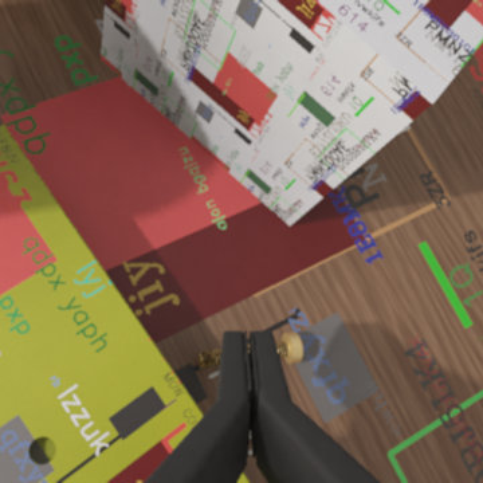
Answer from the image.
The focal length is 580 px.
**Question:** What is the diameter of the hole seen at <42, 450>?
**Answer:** 0.3 in

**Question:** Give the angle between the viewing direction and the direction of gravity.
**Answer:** 22°

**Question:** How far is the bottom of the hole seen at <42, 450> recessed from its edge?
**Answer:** 0.2 in

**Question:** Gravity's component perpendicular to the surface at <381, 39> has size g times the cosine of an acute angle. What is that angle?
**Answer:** 0°

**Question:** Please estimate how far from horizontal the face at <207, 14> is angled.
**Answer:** 90°

